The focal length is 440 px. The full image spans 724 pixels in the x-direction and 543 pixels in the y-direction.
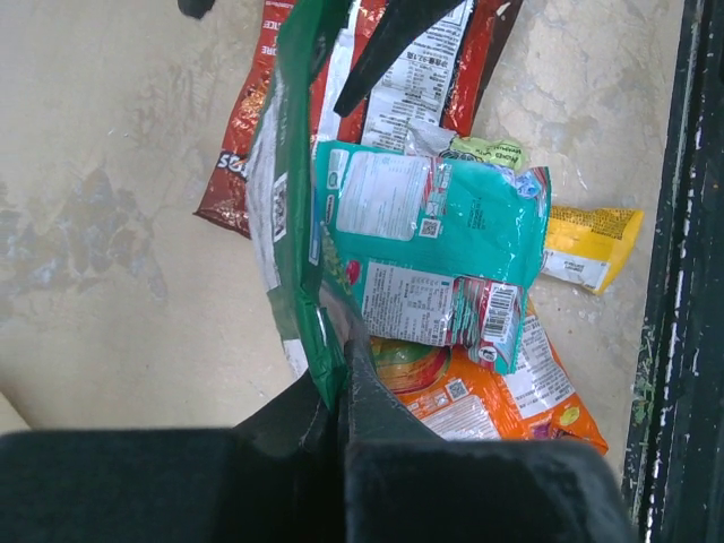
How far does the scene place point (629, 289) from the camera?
1.094 ft

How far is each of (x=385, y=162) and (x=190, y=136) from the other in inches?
6.33

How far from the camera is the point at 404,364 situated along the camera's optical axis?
30.5 centimetres

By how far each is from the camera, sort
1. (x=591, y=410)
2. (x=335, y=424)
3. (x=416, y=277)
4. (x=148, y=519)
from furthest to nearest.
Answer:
(x=591, y=410) > (x=416, y=277) > (x=335, y=424) > (x=148, y=519)

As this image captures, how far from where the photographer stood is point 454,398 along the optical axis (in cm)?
29.3

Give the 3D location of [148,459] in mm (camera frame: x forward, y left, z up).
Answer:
(31, 16, -13)

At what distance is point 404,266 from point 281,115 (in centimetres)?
18.9

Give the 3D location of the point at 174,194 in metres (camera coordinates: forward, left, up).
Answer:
(0.343, 0.151, 0.064)

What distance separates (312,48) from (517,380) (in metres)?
0.245

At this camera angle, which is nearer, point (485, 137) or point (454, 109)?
point (454, 109)

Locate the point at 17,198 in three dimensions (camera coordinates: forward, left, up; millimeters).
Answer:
(345, 278, 61)

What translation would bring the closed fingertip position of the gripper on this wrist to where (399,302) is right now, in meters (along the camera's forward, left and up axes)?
(0.139, -0.029, 0.007)

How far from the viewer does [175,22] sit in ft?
1.147

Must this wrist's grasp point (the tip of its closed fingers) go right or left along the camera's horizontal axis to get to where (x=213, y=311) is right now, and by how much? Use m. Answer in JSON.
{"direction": "left", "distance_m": 0.110}

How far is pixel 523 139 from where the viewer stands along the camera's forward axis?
34.1 cm

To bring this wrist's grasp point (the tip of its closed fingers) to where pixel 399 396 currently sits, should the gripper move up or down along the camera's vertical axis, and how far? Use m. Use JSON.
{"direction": "down", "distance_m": 0.057}

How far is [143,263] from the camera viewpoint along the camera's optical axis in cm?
34.0

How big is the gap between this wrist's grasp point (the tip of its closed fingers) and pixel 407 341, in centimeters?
16.4

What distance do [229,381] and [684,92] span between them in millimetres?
419

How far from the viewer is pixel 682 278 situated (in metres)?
0.331

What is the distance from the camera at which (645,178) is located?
33.8 cm

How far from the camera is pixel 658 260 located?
334mm

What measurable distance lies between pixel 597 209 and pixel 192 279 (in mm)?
303

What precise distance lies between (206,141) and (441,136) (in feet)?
0.599

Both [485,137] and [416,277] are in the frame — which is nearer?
[416,277]

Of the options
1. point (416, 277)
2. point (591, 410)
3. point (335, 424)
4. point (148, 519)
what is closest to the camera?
point (148, 519)
